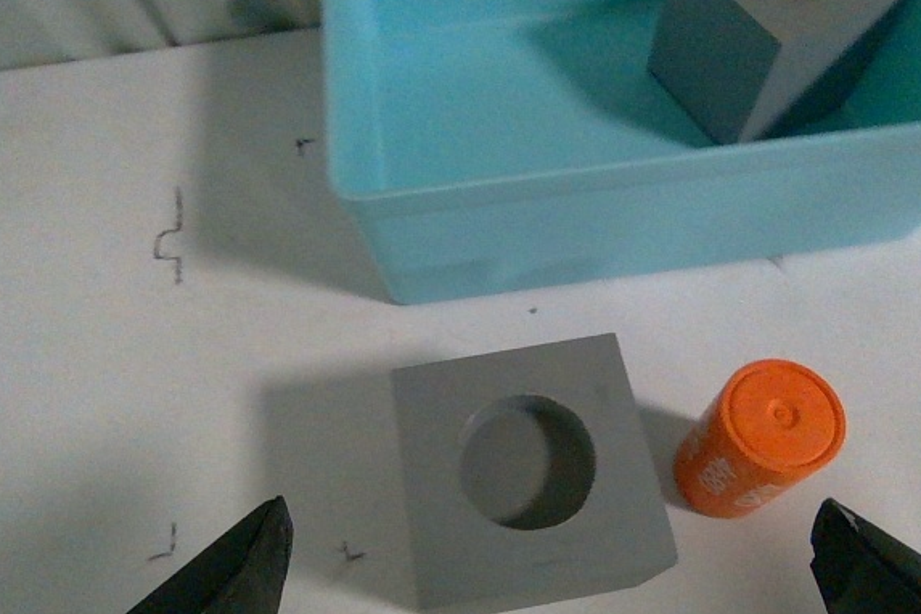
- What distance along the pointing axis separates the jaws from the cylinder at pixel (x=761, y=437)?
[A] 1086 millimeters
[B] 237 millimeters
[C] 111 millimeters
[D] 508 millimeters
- C
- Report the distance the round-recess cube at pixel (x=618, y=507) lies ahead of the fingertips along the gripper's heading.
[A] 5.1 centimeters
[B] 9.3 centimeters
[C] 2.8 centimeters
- B
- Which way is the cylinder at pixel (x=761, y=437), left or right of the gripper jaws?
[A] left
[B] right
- B
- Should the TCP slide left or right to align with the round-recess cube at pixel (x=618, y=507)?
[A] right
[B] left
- A
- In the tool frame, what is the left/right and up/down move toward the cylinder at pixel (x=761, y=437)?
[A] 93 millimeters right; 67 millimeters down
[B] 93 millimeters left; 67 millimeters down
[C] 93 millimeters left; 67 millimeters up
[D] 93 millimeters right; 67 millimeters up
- A
